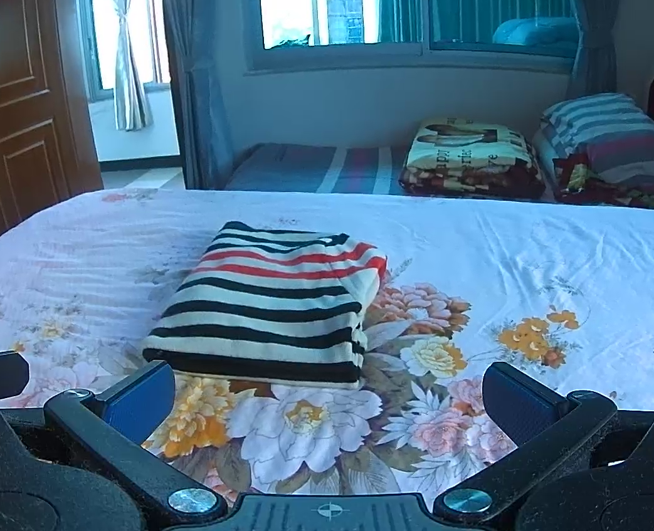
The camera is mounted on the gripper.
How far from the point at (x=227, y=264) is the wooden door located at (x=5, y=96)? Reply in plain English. About 219.3 cm.
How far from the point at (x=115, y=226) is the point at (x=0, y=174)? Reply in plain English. About 171.9 cm.
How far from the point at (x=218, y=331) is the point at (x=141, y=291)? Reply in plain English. About 23.0 cm.
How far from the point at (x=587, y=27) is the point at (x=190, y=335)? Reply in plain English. About 224.2 cm.
